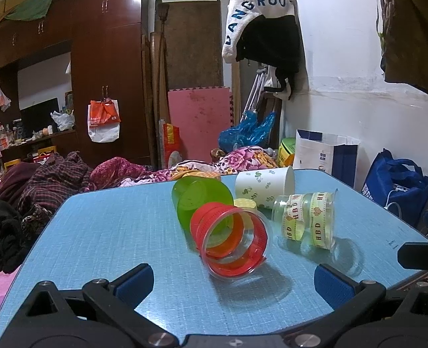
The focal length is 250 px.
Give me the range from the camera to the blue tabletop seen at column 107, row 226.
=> Around 34.4 centimeters.
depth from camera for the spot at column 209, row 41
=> Around 273.4 centimeters.
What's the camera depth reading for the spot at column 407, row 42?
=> Around 38.4 centimeters.
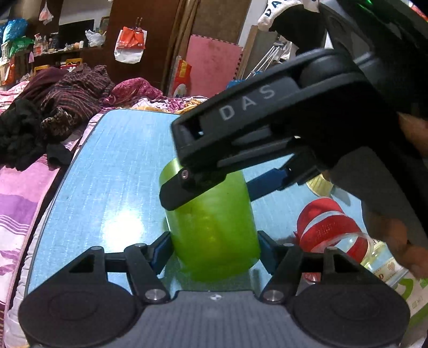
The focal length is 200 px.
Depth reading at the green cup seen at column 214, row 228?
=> Around 11.7 centimeters.
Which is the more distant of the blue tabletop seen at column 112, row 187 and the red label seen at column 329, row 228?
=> The blue tabletop.
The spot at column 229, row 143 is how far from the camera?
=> Around 6.9 centimeters.
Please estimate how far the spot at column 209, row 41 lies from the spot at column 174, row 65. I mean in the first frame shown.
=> Around 50.8 centimeters.
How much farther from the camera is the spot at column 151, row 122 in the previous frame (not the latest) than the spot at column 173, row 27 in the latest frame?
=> 93.0 centimeters.
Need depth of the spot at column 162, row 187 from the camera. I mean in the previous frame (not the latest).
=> Around 47.6 centimeters.
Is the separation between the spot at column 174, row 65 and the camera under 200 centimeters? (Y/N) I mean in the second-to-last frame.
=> N.
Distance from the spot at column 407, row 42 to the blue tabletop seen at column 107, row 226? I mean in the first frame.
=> Around 71.8 centimeters.
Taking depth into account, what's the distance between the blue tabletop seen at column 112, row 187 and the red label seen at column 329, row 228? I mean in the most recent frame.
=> Around 20.9 centimeters.
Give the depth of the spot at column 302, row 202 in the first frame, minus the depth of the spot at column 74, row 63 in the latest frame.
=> -130.2 centimeters.
